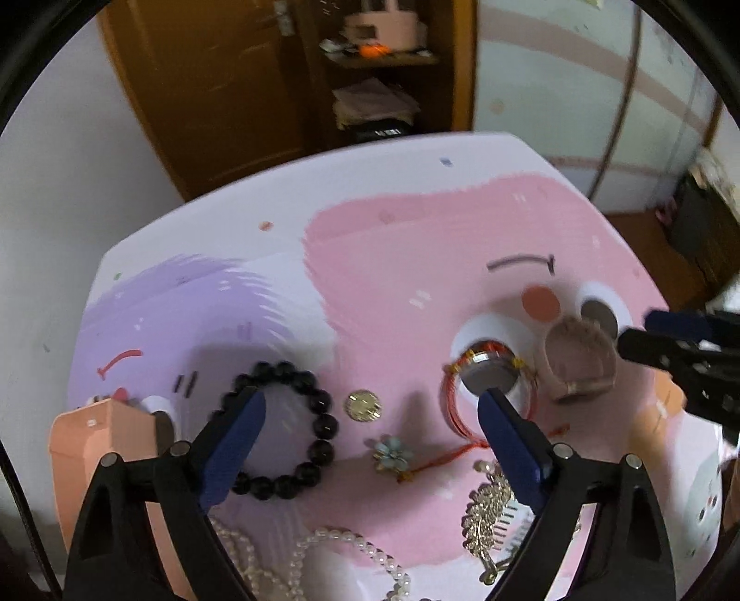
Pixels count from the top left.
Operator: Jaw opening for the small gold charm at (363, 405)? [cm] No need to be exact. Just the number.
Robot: 2
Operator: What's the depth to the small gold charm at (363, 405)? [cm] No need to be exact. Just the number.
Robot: 17
